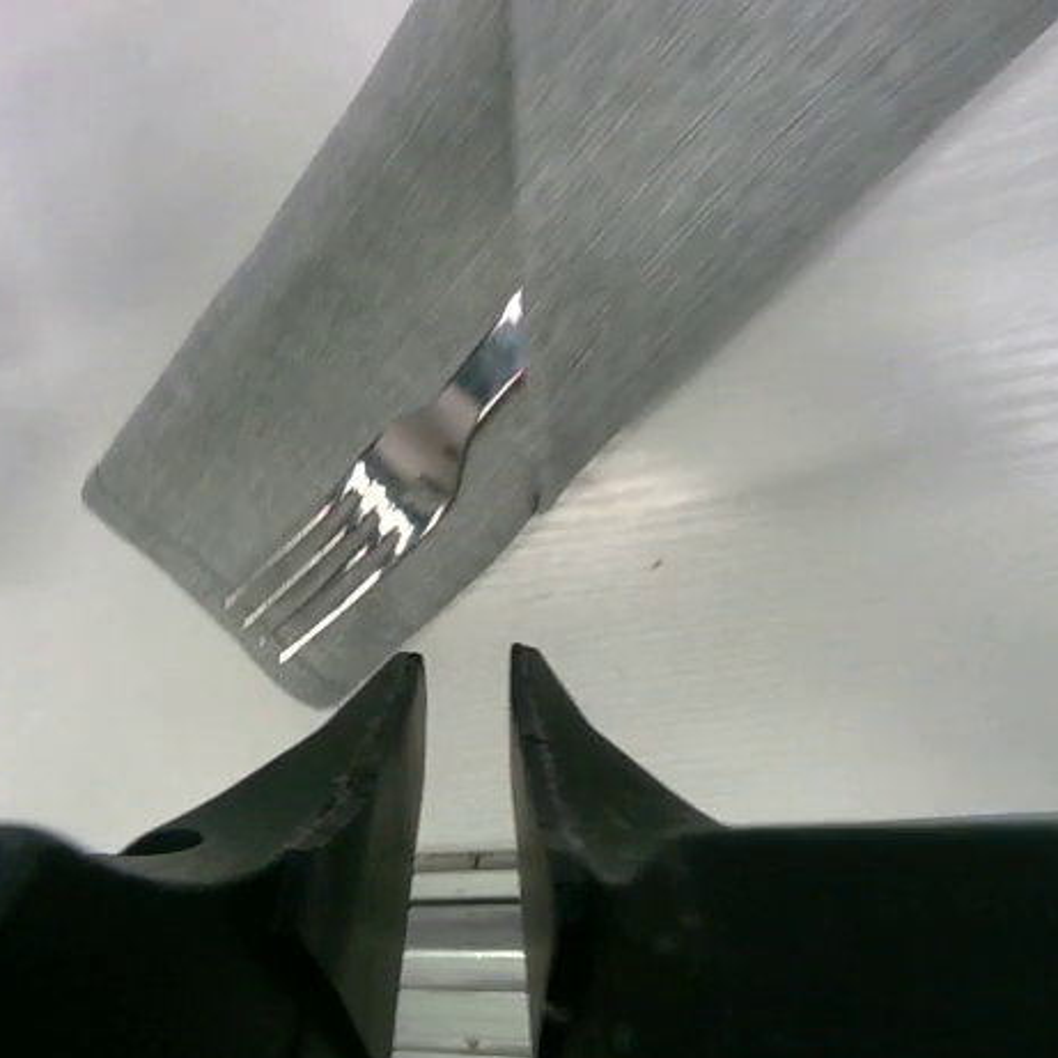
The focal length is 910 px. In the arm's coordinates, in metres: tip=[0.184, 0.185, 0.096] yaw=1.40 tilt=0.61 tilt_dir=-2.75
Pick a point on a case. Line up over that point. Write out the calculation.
Case: at (632, 230)
Spot straight below the gripper: (590, 525)
Error right in the image ≈ 0.014 m
Error up in the image ≈ 0.067 m
Image right, in the arm's axes = (cos(yaw), sin(yaw)) = (cos(1.40), sin(1.40)) = (0.170, 0.985)
Image up, in the arm's axes = (-sin(yaw), cos(yaw)) = (-0.985, 0.170)
Move = error right * image right + error up * image up = 0.014 * (0.170, 0.985) + 0.067 * (-0.985, 0.170) = (-0.064, 0.025) m
Goal = tip + move = (0.184, 0.185) + (-0.064, 0.025) = (0.120, 0.210) m
Distance to move = sqrt((-0.064)^2 + 0.025^2) = 0.069 m
Already lined up (within 0.02 m)? 0.069 >= 0.02, so no
